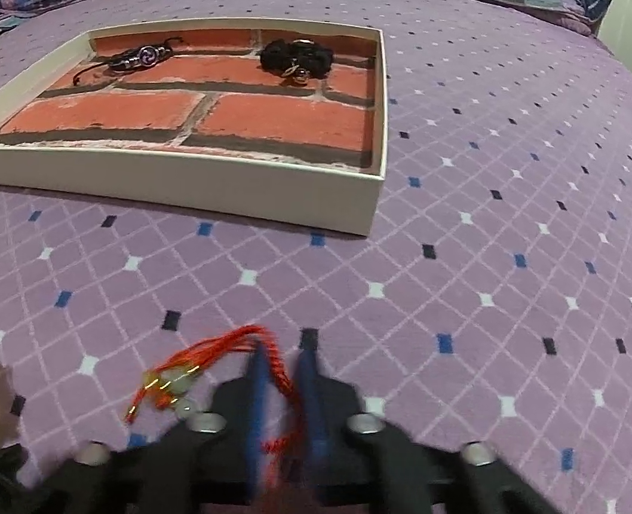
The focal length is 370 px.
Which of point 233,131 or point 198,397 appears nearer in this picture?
point 198,397

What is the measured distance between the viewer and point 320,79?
0.921 feet

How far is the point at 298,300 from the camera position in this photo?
0.477ft

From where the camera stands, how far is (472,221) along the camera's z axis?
0.185 m

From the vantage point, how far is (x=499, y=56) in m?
0.393

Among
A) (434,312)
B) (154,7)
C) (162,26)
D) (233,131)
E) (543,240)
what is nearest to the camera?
(434,312)

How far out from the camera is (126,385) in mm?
113

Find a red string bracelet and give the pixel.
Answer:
(220,354)

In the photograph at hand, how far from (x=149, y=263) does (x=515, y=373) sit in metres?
0.162

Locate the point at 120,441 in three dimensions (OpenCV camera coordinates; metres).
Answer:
(-0.064, 0.062, 0.100)

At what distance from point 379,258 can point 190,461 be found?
12.1 cm

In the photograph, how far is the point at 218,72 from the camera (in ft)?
0.927

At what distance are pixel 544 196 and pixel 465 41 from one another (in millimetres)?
331

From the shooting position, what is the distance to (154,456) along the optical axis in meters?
0.062

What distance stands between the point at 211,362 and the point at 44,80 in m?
0.359

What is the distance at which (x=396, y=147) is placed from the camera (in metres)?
0.226

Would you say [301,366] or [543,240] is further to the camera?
[543,240]

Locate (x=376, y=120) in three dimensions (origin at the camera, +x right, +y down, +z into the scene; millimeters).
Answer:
(38, -84, 215)
